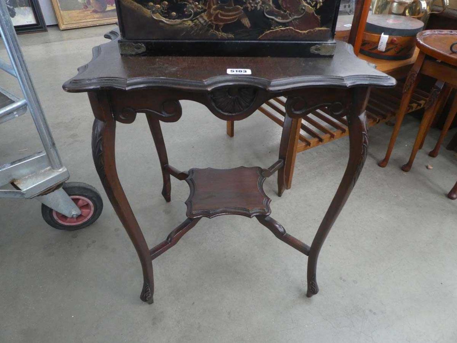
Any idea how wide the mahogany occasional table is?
I'd put it at 0.596 m.
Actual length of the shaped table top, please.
Roughly 0.685 m at its longest.
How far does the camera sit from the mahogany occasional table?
The camera is 0.930 m from the mahogany occasional table.
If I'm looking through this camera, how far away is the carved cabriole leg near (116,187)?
Somewhere near 1.019 m.
